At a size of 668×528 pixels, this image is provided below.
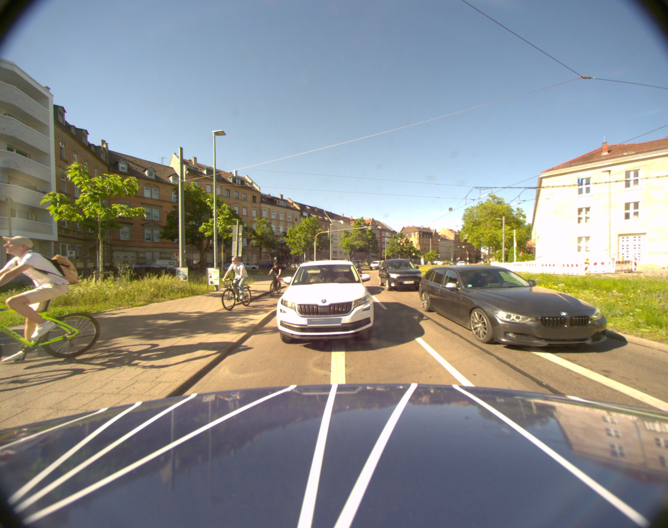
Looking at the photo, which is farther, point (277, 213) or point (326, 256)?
point (326, 256)

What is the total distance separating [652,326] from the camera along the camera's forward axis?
452 centimetres

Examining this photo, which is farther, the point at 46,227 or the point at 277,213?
the point at 277,213

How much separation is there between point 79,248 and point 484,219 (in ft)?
253

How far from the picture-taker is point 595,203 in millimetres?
27718

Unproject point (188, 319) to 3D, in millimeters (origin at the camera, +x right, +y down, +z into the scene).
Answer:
(-4356, 1557, 6963)

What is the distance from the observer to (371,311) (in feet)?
14.4

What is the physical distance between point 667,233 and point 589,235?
5.60 metres

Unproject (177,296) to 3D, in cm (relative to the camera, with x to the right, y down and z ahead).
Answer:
(-694, 129, 1030)

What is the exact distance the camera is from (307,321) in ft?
12.6

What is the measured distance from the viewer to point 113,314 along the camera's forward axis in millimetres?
7076

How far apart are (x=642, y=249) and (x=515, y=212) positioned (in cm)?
3342

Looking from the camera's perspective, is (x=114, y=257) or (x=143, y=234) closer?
(x=114, y=257)

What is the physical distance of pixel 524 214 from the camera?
53739mm

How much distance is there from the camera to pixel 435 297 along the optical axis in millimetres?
6217

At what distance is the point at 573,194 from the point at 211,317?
134 feet

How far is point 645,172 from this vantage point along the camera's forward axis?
25366 mm

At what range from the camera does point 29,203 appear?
2097 cm

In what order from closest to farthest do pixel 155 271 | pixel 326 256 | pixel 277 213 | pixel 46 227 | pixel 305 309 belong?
pixel 305 309, pixel 155 271, pixel 46 227, pixel 277 213, pixel 326 256

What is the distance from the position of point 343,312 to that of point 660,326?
6.17 meters

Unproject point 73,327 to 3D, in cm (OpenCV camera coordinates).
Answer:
(-418, 97, 374)

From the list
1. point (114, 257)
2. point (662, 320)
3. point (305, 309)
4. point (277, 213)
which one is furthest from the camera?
point (277, 213)

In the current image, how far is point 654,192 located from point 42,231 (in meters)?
61.9
